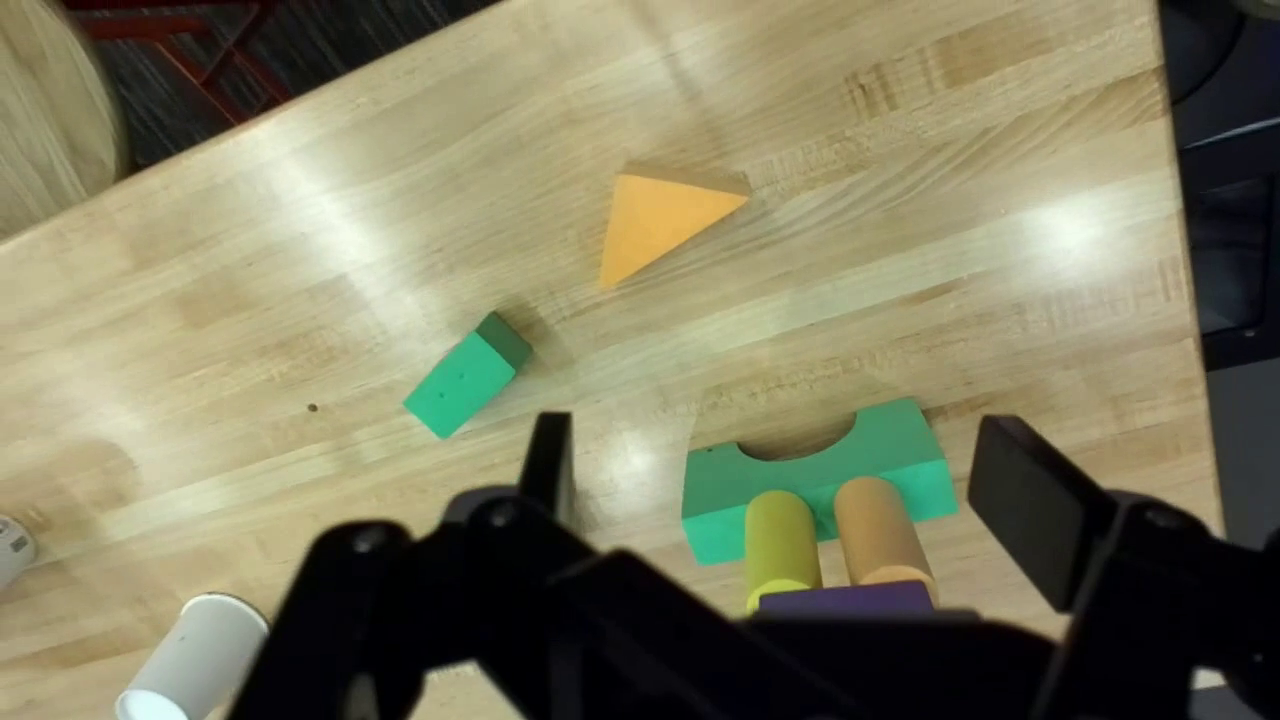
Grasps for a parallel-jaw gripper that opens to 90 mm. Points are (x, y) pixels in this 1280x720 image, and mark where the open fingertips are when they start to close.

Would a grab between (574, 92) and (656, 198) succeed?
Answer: No

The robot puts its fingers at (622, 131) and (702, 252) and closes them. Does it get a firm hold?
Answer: Yes

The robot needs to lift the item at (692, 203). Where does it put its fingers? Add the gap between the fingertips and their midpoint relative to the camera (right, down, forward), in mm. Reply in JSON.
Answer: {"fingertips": [[621, 146], [689, 248]], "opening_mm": 71, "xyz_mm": [9, -94, 426]}

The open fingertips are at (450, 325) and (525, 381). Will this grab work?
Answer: Yes

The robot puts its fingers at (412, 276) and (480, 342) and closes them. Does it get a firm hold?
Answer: No

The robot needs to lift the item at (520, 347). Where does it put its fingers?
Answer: [[439, 337], [506, 397]]

